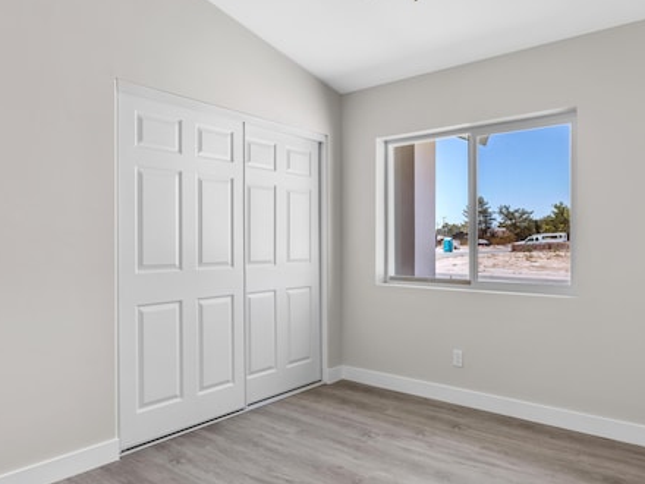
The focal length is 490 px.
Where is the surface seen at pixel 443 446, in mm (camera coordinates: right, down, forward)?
(709, 1194, 2850)

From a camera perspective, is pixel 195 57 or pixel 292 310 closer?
pixel 195 57

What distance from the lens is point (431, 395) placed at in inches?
146

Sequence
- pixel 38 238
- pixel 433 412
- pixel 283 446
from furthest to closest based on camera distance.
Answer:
pixel 433 412, pixel 283 446, pixel 38 238

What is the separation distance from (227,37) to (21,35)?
130 centimetres

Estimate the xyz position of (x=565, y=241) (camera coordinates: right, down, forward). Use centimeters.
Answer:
(162, -1, 322)

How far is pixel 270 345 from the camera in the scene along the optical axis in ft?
12.2

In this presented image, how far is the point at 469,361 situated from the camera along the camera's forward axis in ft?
11.5

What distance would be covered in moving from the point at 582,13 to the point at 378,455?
280 cm

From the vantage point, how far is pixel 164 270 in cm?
300

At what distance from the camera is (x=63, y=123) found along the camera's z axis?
252 centimetres

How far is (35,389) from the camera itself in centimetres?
244

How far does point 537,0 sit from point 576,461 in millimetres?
2572

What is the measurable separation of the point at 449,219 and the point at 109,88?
99.6 inches

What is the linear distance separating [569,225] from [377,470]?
6.45 ft

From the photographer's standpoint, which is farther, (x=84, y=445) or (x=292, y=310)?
(x=292, y=310)

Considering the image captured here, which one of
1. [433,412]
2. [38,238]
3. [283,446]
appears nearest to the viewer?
[38,238]

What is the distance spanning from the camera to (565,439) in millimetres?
2929

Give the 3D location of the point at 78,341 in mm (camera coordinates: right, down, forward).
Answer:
(-1279, 519, 2597)

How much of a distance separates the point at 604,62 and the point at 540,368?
1969 mm

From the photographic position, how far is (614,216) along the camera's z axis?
2905 mm

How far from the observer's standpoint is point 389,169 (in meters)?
4.15
